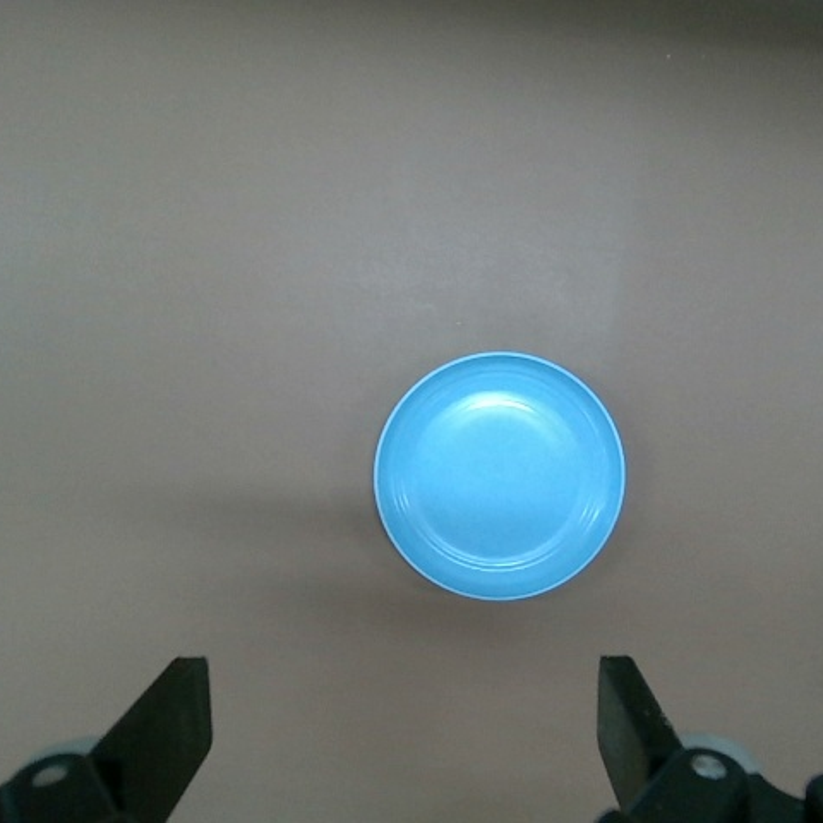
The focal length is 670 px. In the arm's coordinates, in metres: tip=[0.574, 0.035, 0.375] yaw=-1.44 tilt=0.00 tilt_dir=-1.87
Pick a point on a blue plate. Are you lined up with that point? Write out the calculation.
Blue plate: pixel (498, 475)
Where the gripper would land: (433, 454)
Offset right in the picture ~ 0.052 m
Offset up in the picture ~ -0.018 m
Picture right, in the arm's axes = (cos(yaw), sin(yaw)) = (cos(-1.44), sin(-1.44)) = (0.130, -0.991)
Picture up, in the arm's axes = (-sin(yaw), cos(yaw)) = (0.991, 0.130)
Move = offset right * picture right + offset up * picture up = 0.052 * (0.130, -0.991) + (-0.018) * (0.991, 0.130) = (-0.011, -0.054) m
Goal = tip + move = (0.574, 0.035) + (-0.011, -0.054) = (0.563, -0.019) m
Length of the move = sqrt((-0.011)**2 + (-0.054)**2) = 0.055 m
Lined up (within 0.02 m)? 0.055 >= 0.02, so no
